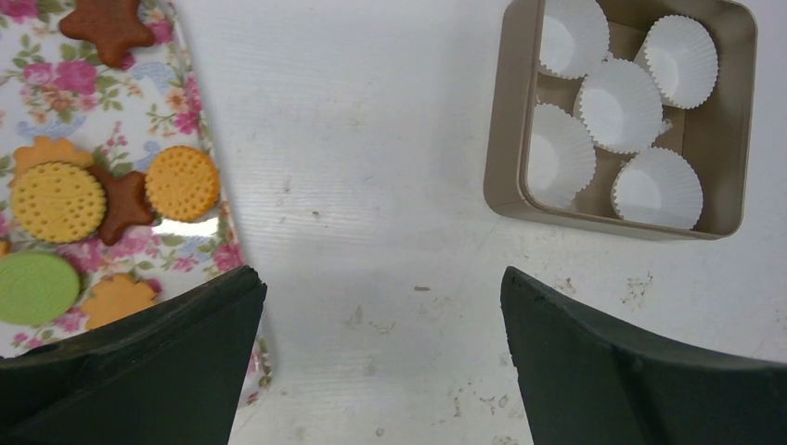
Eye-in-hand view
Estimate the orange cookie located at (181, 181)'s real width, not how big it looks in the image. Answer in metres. 0.048 m
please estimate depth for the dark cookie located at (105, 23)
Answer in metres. 0.251 m
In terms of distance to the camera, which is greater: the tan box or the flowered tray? the tan box
